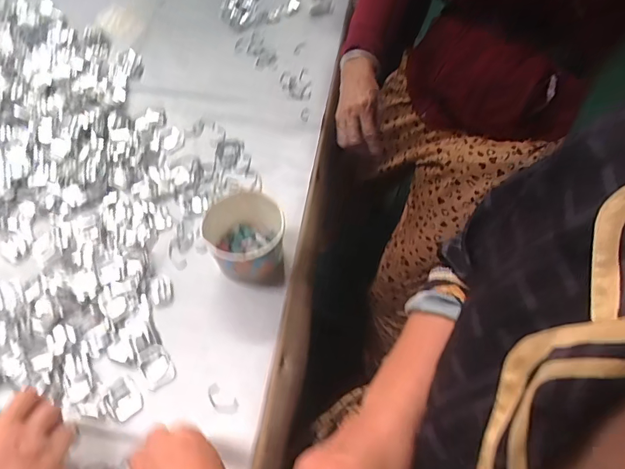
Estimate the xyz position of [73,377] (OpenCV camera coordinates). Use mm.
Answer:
(-250, 149, 442)

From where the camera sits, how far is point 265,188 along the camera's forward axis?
60.7 centimetres

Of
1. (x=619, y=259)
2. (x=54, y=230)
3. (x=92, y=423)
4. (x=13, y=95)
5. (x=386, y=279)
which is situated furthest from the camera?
(x=386, y=279)

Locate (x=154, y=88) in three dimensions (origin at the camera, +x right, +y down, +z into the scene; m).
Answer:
(-0.264, -0.245, 0.708)

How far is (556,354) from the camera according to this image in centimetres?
20.9

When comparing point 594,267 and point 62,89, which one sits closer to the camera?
point 594,267

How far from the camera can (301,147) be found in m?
0.649

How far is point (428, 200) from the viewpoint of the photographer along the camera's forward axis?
772mm

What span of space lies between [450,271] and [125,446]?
0.353 meters

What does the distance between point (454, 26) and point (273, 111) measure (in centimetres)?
37.2

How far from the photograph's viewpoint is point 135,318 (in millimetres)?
479

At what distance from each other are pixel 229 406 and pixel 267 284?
142 mm

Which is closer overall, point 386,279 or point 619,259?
point 619,259

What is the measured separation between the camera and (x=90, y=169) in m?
0.585

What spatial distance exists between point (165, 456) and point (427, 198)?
608mm

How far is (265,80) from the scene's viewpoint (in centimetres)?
73.4

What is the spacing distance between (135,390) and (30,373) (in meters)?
0.112

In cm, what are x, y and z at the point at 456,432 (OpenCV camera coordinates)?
(9.3, 12.7, 27.2)

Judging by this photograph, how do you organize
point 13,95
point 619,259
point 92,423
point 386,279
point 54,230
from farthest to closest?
point 386,279
point 13,95
point 54,230
point 92,423
point 619,259

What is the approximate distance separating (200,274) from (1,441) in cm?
24.2

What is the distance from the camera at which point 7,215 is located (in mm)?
565

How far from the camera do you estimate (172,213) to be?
1.858 feet
